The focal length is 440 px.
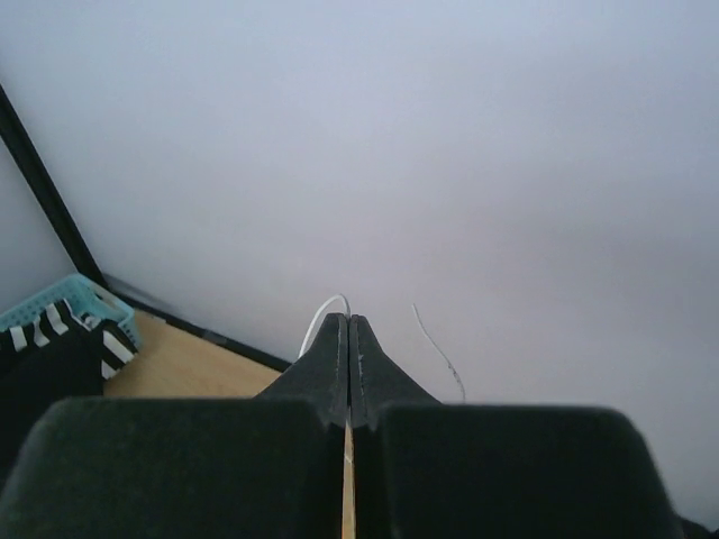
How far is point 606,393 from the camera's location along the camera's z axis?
0.540m

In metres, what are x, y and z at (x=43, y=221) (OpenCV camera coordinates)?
(-0.636, -0.101, 0.871)

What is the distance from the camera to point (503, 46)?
1.189 ft

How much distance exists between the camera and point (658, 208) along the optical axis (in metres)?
0.384

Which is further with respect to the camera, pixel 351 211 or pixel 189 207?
pixel 189 207

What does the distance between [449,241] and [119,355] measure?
0.630 m

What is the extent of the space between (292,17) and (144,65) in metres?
0.245

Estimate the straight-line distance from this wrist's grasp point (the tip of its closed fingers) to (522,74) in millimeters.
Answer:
319

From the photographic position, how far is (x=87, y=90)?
63.4cm

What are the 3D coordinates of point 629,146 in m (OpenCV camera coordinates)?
(0.223, -0.105, 0.365)

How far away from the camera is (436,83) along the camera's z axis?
40.6 cm

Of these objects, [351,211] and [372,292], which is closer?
[351,211]

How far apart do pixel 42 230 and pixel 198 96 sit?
56.2 cm

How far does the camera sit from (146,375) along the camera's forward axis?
2.649ft

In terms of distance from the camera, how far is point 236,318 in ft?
2.753

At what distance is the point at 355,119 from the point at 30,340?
79.6cm

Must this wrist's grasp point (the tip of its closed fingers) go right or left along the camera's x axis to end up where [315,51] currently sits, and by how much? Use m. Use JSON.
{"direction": "left", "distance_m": 0.042}

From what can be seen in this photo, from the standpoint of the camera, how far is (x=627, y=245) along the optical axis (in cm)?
41.6

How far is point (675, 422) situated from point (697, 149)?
0.345m

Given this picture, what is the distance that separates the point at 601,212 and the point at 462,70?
18.4 cm

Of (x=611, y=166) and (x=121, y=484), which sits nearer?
(x=121, y=484)

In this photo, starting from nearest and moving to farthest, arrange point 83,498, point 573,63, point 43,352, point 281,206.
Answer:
point 83,498, point 573,63, point 281,206, point 43,352

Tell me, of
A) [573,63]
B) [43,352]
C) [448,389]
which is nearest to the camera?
[573,63]

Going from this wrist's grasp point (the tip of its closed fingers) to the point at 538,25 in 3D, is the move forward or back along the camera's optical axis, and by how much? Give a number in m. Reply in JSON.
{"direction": "forward", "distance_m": 0.193}

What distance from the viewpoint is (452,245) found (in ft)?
1.671

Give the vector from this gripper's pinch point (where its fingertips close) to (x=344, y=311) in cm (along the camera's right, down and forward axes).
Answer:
(-2.2, 4.2, 52.5)

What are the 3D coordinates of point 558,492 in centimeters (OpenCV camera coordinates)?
(1.3, 1.5, 2.9)
